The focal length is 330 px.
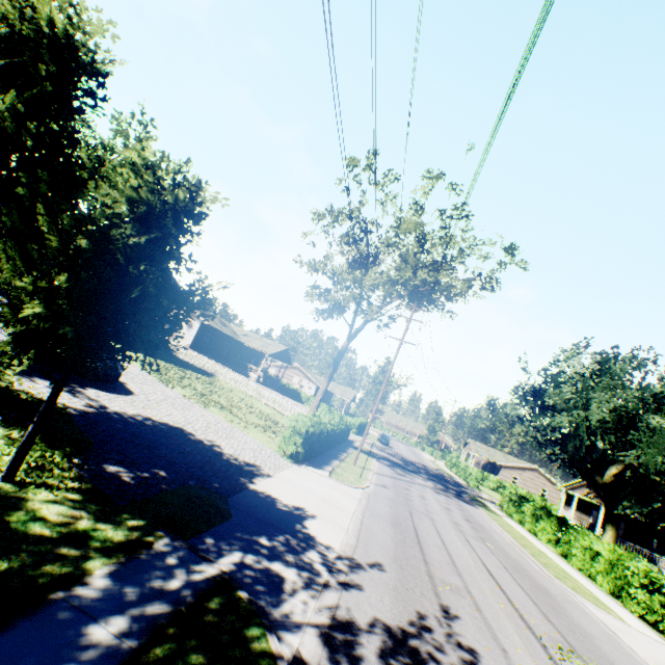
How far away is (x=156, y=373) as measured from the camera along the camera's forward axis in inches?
765

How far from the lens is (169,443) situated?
10523 mm

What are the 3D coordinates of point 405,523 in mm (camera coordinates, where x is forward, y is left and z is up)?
(13766, -3033, -7894)

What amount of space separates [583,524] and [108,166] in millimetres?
54790

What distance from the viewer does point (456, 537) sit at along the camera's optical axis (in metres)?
14.9

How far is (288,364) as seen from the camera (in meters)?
56.5

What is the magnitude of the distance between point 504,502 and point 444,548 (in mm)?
23644

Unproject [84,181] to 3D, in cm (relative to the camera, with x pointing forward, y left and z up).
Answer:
(819, 610, 372)

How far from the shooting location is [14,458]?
566cm

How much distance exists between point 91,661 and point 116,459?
5.22 meters

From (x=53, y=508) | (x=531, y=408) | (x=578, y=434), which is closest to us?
(x=53, y=508)

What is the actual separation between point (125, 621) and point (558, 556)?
2531 cm

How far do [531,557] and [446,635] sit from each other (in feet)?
45.4

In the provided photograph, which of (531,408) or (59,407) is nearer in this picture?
(59,407)

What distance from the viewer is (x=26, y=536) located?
472 centimetres

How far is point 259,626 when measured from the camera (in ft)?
16.0

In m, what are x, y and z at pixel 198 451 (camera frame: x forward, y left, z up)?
(11.11, 4.46, -3.98)

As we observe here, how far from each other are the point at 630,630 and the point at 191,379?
81.1 ft

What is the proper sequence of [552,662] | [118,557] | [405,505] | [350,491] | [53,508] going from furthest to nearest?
1. [405,505]
2. [350,491]
3. [552,662]
4. [53,508]
5. [118,557]

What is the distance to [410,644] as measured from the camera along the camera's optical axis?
6.08 m

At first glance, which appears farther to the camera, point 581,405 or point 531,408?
point 531,408

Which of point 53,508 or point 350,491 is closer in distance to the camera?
point 53,508

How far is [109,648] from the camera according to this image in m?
3.66
